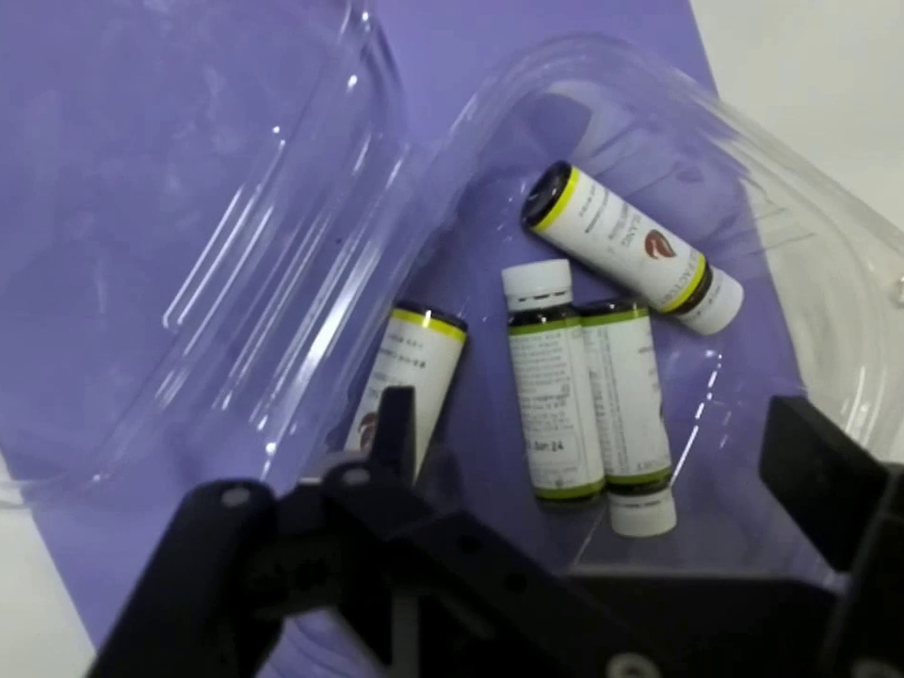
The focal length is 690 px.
(1) Which object has less sideways clearance from the picture's left border, the partly covered bottle at 410,362 or the slanted bottle at 621,240?
Solution: The partly covered bottle.
(2) Should a centred tool travel away from or towards the left side of the frame to grab the slanted bottle at 621,240?
Solution: Away from.
